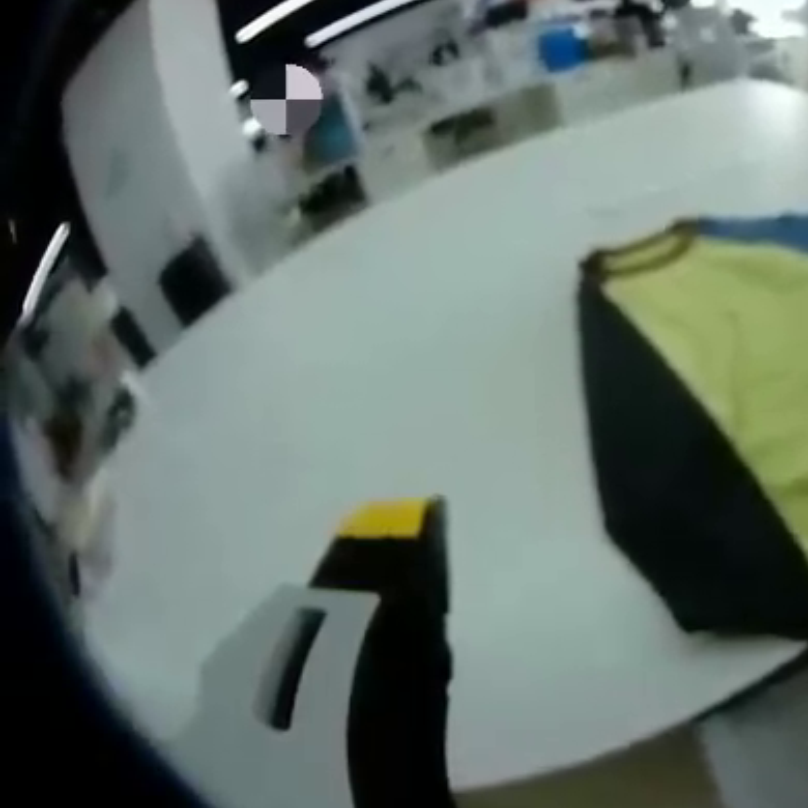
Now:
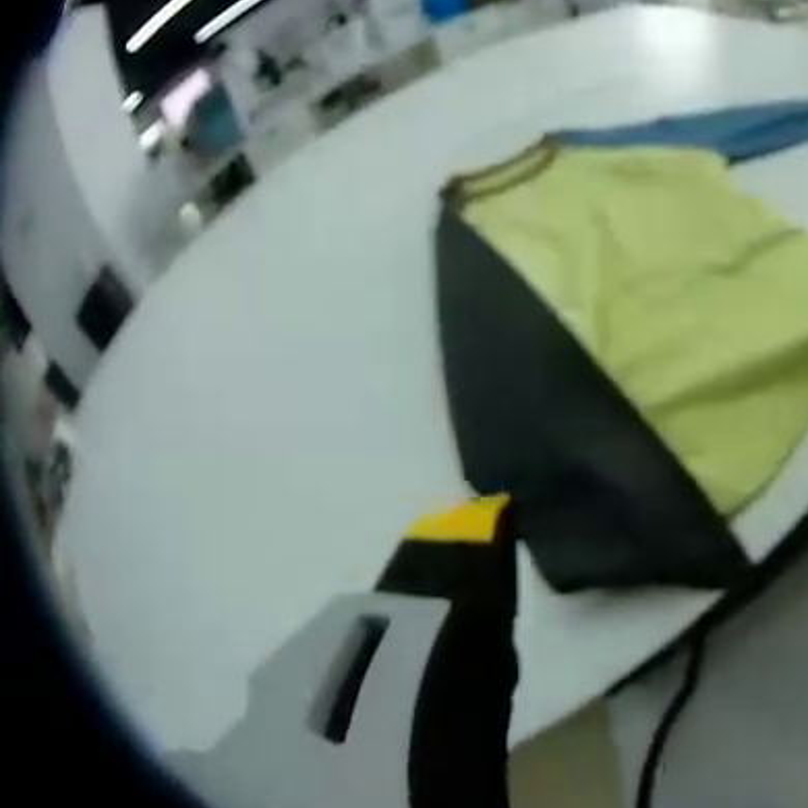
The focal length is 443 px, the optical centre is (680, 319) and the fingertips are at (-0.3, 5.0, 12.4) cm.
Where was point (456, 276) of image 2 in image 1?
[600, 347]
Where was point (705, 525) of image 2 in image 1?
[805, 588]
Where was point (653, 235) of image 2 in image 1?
[781, 337]
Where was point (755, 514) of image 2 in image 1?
out of view
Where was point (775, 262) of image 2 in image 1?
out of view
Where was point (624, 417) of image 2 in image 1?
[747, 490]
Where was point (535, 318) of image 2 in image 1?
[677, 398]
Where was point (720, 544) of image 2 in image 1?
out of view
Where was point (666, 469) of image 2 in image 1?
[777, 537]
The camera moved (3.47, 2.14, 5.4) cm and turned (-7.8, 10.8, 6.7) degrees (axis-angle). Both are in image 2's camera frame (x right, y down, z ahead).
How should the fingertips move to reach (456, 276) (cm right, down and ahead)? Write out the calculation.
In image 1: (600, 347)
Lens distortion: too large to triangulate
Depth by eye: about 31.1 cm
Right of the camera: about -17.3 cm
Down from the camera: about -3.3 cm
From the fingertips = (right, down, depth) - fingertips = (-17.3, -3.3, 31.1) - (-0.3, 5.0, 12.4) = (-17.0, -8.3, 18.7) cm
If I closed now, would that point be between the fingertips? no
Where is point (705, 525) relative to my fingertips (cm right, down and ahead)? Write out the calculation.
In image 1: (805, 588)
Lens distortion: too large to triangulate
Depth by eye: about 19.0 cm
Right of the camera: about 1.2 cm
Down from the camera: about 9.6 cm
From the fingertips = (right, down, depth) - fingertips = (1.2, 9.6, 19.0) - (-0.3, 5.0, 12.4) = (1.5, 4.6, 6.6) cm
If I closed now, would that point be between the fingertips? no
